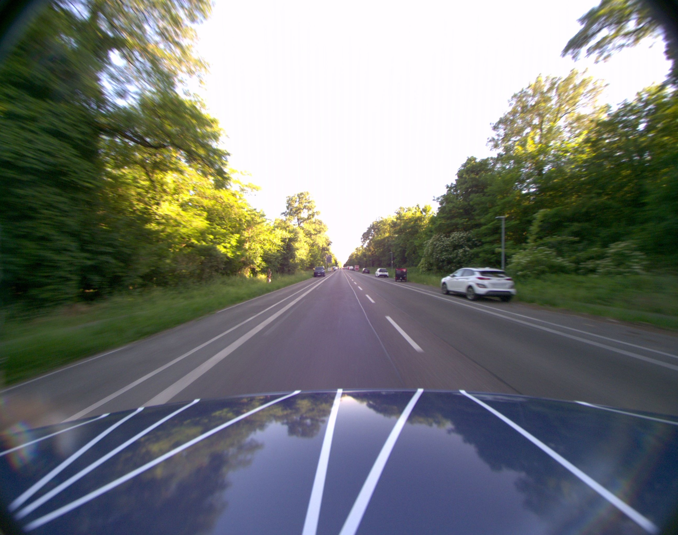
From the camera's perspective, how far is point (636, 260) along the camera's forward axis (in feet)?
41.5

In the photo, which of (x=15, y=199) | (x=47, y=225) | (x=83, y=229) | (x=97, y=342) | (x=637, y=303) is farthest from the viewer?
(x=83, y=229)

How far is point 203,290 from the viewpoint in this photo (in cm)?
1694

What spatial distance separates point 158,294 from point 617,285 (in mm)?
21711

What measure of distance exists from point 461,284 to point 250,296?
11.5 m

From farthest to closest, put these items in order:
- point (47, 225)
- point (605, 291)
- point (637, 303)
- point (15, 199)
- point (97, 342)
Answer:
point (605, 291), point (637, 303), point (47, 225), point (15, 199), point (97, 342)

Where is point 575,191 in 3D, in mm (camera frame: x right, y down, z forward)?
(21741, -7275, 21990)

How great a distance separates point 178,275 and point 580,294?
23.1 m

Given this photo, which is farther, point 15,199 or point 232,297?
point 232,297

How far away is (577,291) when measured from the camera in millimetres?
12429

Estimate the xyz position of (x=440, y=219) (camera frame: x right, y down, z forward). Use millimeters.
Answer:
(11700, -5882, 27887)

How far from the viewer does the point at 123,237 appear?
12318mm

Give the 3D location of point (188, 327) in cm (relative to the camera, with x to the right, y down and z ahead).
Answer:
(-495, 186, 776)

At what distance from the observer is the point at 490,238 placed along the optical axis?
22724mm

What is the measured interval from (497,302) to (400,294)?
16.3 ft

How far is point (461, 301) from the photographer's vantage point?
11.6 meters

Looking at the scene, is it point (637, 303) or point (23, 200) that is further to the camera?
point (637, 303)

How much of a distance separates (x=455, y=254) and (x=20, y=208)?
1132 inches

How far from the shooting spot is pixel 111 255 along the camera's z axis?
11170mm

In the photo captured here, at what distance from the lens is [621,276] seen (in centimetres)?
1298

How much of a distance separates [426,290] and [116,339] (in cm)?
1600

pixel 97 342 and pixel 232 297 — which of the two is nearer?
pixel 97 342

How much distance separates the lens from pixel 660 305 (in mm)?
8880
